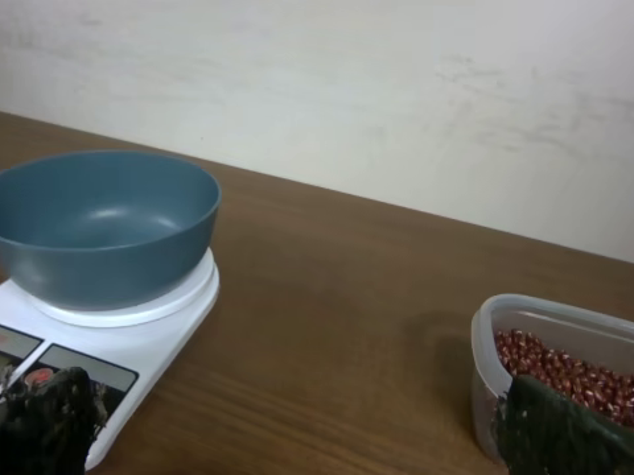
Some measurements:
Which vertical line of a 3x3 composition grid lies farther from the bowl at (x=93, y=219): right or left?
right
Which way, left or right, should the robot turn its wrist to bring the bowl at (x=93, y=219) to the middle of the picture?
left
